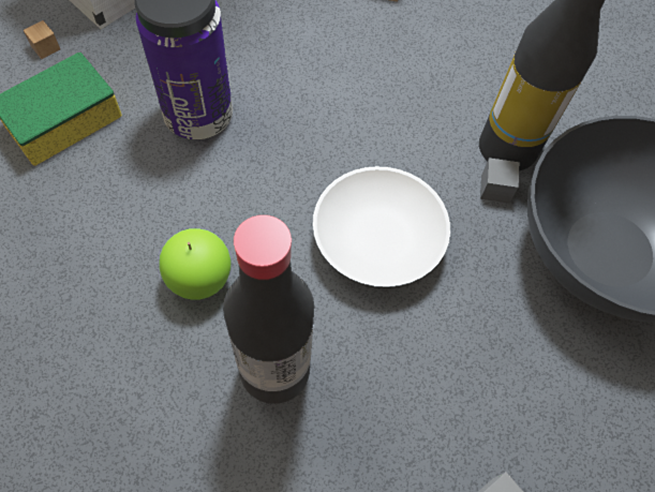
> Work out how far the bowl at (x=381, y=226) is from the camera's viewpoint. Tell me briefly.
The bowl at (x=381, y=226) is at a depth of 60.8 centimeters.
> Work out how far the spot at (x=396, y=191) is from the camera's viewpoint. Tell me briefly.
The spot at (x=396, y=191) is at a depth of 61.5 centimeters.
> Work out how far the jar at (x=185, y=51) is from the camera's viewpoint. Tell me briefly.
The jar at (x=185, y=51) is at a depth of 54.0 centimeters.
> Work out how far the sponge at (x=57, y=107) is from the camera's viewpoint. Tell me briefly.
The sponge at (x=57, y=107) is at a depth of 61.4 centimeters.
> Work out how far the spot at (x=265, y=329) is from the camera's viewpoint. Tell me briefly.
The spot at (x=265, y=329) is at a depth of 39.4 centimeters.
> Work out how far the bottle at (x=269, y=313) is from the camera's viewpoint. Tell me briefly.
The bottle at (x=269, y=313) is at a depth of 38.4 centimeters.
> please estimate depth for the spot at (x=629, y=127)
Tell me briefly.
Seen from the camera, the spot at (x=629, y=127) lies at a depth of 59.7 centimeters.
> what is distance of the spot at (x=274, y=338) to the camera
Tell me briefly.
The depth of the spot at (x=274, y=338) is 40.0 centimeters.
